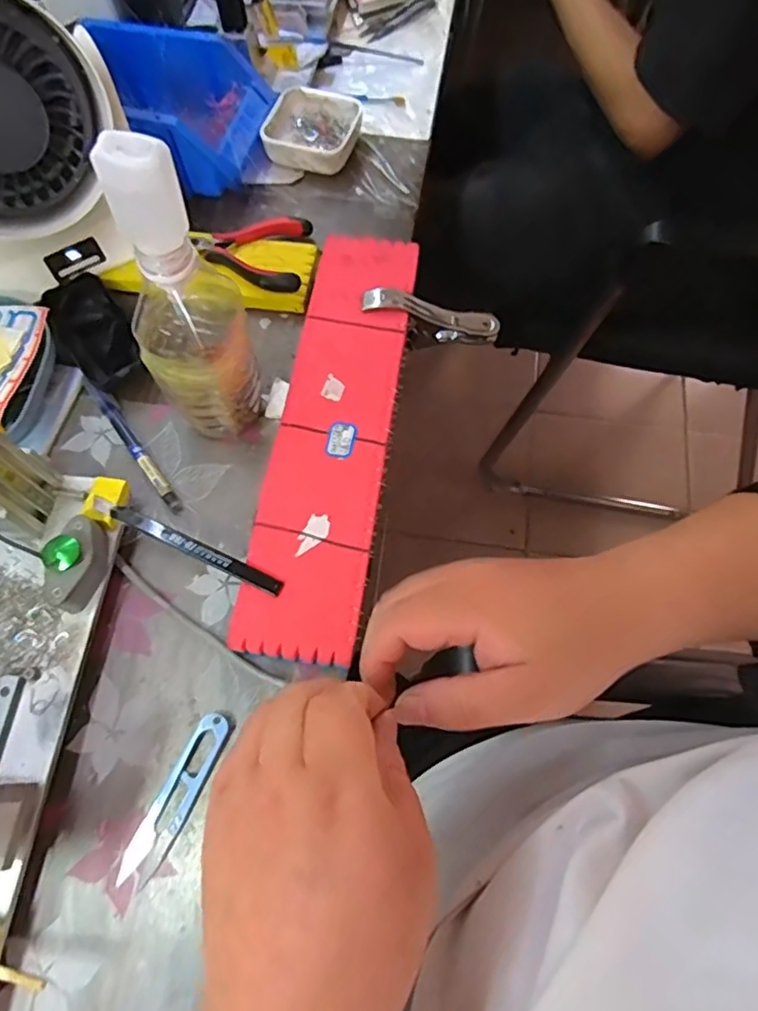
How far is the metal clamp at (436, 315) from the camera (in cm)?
50.3
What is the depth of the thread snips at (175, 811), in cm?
36.6
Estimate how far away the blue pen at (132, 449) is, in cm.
46.2
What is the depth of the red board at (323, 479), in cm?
44.6
